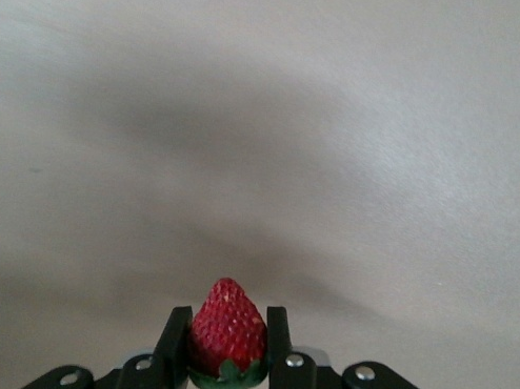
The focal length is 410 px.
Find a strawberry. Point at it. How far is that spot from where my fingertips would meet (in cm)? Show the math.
Where the fingertips would meet: at (229, 328), depth ≈ 16.4 cm
Strawberry: at (228, 331), depth ≈ 13.3 cm
Forward = object depth - fingertip depth = 13.3 - 16.4 = -3.1 cm
Right of the fingertips ≈ 0.2 cm
Down from the fingertips ≈ -1.0 cm
Total distance = √(forward² + right² + down²) = √((-3.1)² + 0.2² + (-1.0)²) = 3.3 cm
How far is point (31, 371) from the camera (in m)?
0.22
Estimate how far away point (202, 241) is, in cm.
20.1
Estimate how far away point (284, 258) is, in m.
0.20
